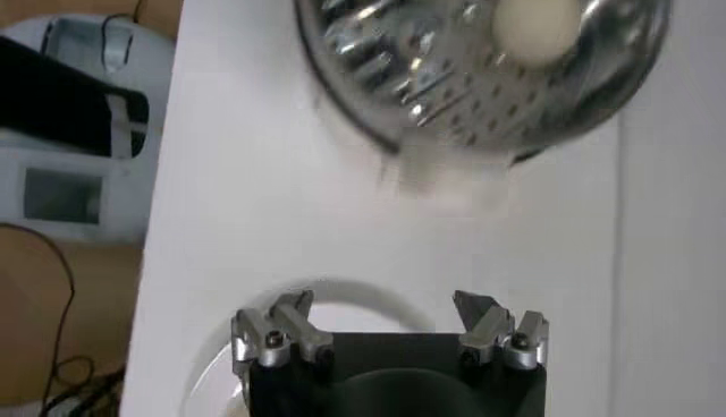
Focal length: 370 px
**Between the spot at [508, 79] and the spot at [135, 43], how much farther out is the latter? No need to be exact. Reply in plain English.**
The spot at [135, 43] sits 24 inches further back.

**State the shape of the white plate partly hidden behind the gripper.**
The plate is round.

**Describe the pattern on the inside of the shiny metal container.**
It has rows of small dark holes.

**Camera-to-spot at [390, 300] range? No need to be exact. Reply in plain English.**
Its depth is about 18 inches.

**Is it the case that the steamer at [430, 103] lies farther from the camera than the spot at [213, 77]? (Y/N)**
N

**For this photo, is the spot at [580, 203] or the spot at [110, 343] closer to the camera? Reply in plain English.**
Closer: the spot at [580, 203]

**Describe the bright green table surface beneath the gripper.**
The table surface is white, not bright green.

